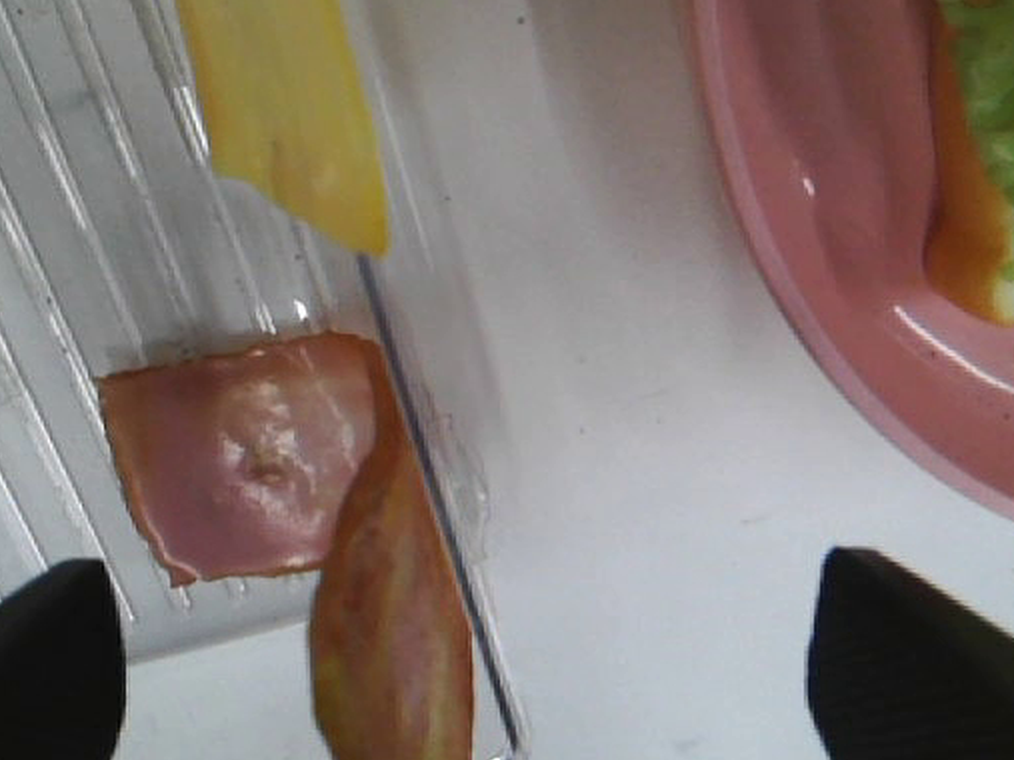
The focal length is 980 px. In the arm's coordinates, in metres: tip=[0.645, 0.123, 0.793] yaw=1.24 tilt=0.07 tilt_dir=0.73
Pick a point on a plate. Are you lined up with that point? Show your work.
Plate: pixel (809, 17)
Where the gripper would land: (439, 407)
Error right in the image ≈ 0.055 m
Error up in the image ≈ 0.068 m
Image right, in the arm's axes = (cos(yaw), sin(yaw)) = (cos(1.24), sin(1.24)) = (0.325, 0.946)
Image up, in the arm's axes = (-sin(yaw), cos(yaw)) = (-0.946, 0.325)
Move = error right × image right + error up × image up = 0.055 × (0.325, 0.946) + 0.068 × (-0.946, 0.325) = (-0.046, 0.074) m
Goal = tip + move = (0.645, 0.123) + (-0.046, 0.074) = (0.599, 0.197) m
Distance to move = √((-0.046)² + 0.074²) = 0.087 m
Lined up (within 0.02 m)? 0.087 ≥ 0.02, so no
